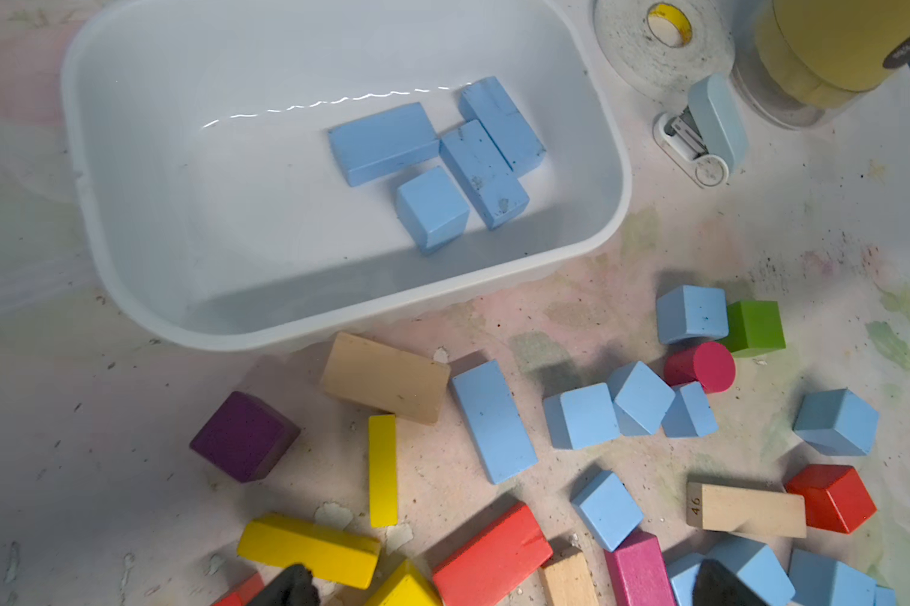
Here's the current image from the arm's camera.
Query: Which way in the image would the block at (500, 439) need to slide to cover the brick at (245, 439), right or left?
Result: left
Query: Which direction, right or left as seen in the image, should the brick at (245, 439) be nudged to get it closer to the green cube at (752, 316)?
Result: right
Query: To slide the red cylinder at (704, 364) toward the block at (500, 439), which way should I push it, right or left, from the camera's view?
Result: left
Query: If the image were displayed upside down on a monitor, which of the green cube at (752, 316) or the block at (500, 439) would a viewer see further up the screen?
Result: the block
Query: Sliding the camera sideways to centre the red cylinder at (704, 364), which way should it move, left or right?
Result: right
